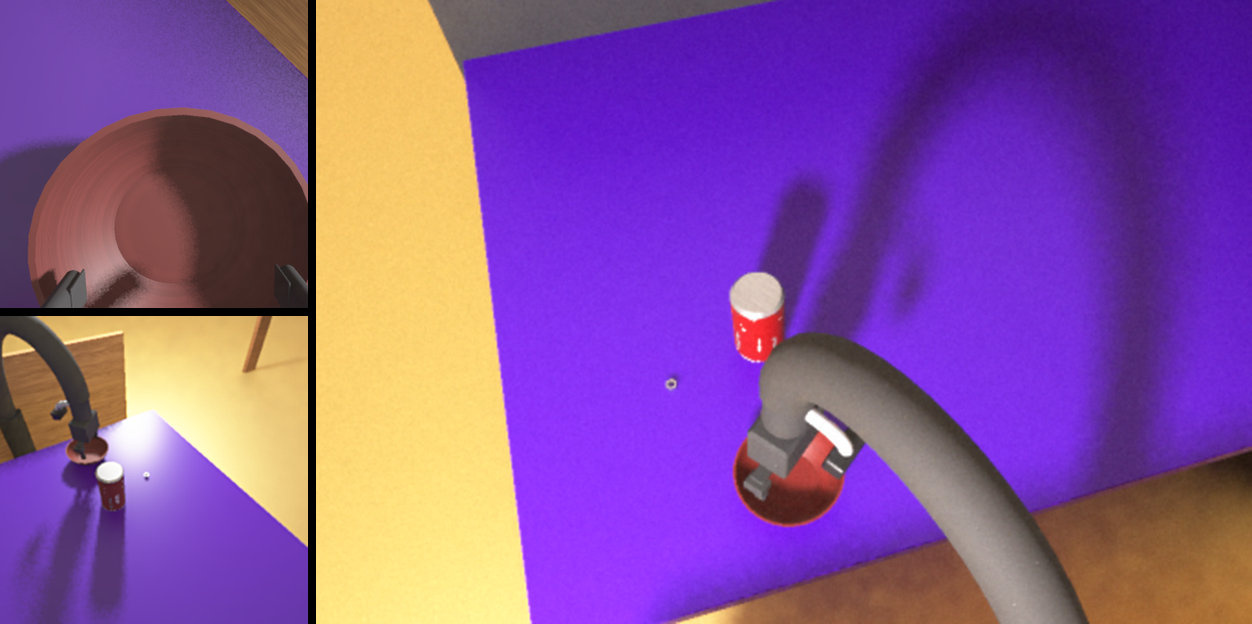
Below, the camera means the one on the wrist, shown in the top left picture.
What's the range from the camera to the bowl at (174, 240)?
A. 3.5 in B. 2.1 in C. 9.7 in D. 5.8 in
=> D. 5.8 in
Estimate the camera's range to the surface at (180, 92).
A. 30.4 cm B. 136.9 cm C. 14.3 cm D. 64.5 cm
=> C. 14.3 cm
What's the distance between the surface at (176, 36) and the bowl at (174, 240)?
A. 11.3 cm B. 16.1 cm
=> A. 11.3 cm
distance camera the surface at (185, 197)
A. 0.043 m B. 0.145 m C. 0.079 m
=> B. 0.145 m
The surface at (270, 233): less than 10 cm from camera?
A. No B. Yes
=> A. No
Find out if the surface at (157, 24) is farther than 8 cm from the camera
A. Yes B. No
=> A. Yes
